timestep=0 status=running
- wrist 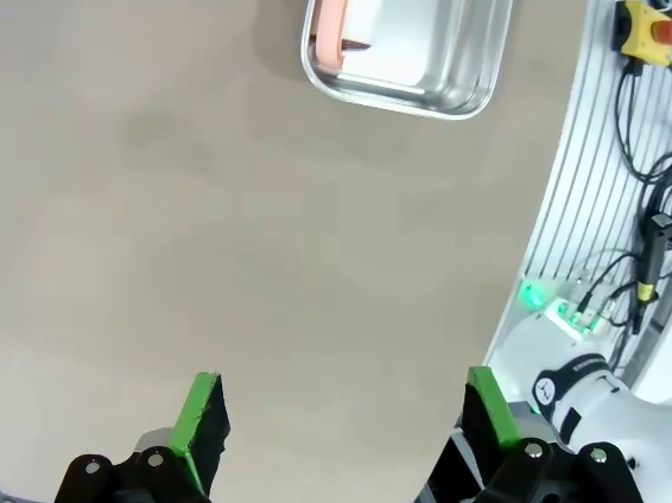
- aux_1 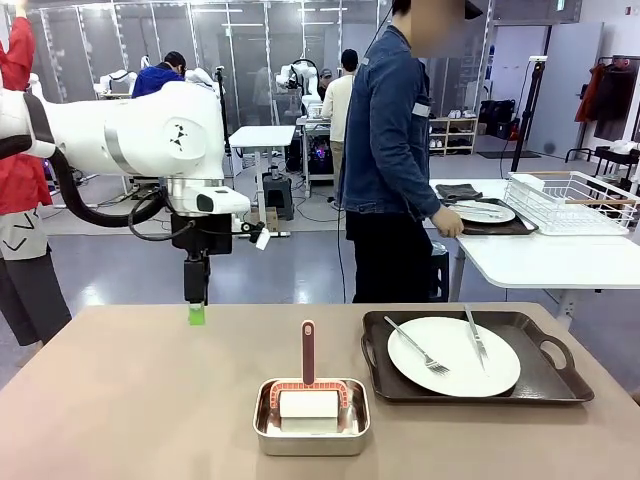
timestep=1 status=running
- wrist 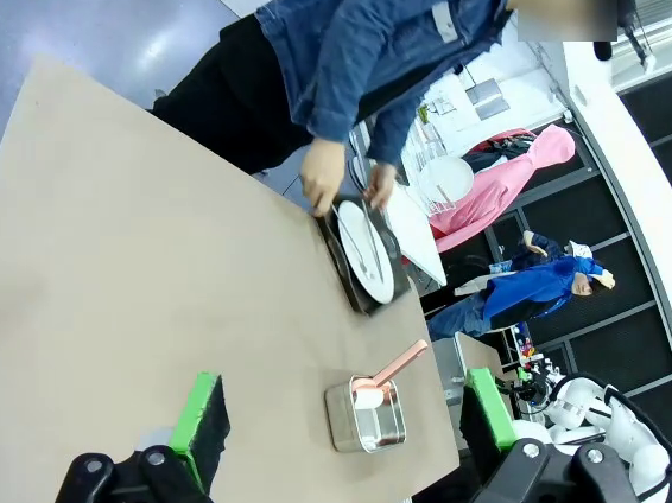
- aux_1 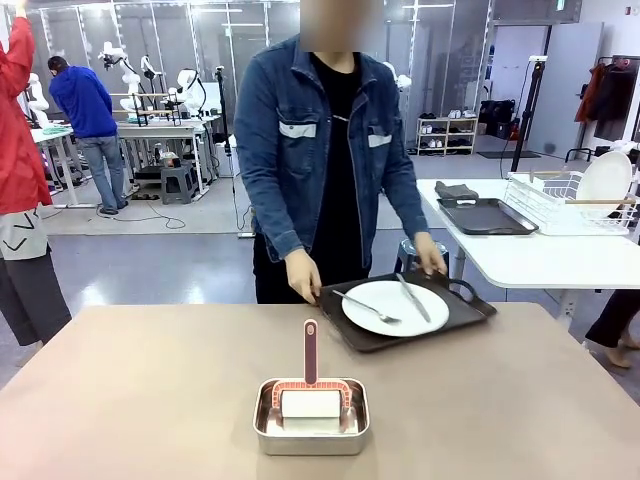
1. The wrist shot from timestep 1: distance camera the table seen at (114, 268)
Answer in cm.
Approx. 40.9cm
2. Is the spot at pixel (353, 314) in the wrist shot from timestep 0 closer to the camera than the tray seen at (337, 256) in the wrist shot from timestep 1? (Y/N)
Y
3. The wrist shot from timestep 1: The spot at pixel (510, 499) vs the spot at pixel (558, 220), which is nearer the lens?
The spot at pixel (510, 499)
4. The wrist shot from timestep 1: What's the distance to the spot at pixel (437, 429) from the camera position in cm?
Approx. 103.5cm
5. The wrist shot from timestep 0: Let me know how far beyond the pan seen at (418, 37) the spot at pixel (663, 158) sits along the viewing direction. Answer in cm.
Approx. 27.0cm
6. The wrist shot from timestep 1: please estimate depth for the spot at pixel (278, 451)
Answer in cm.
Approx. 51.5cm
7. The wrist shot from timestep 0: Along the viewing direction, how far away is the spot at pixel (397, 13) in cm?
Approx. 27.6cm
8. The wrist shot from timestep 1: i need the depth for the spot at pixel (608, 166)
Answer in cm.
Approx. 374.4cm
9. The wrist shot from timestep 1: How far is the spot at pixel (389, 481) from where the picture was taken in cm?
Approx. 72.5cm
